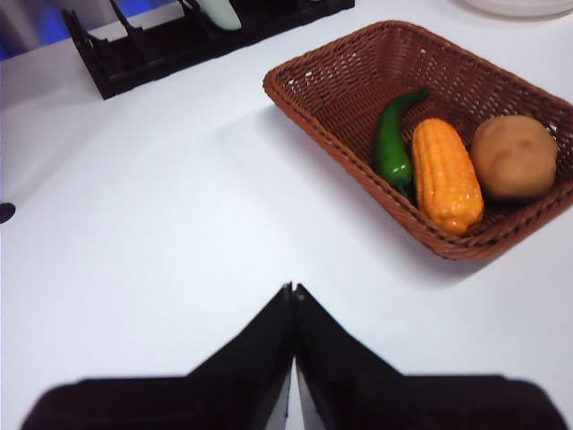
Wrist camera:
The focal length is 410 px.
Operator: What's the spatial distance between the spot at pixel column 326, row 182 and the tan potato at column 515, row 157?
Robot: 6.7in
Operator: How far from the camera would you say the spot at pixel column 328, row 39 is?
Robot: 23.1in
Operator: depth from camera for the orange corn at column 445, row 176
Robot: 12.8in
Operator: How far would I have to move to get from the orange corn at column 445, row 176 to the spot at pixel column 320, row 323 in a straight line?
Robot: 10.2in
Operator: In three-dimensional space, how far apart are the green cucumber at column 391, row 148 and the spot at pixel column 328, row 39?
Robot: 11.4in
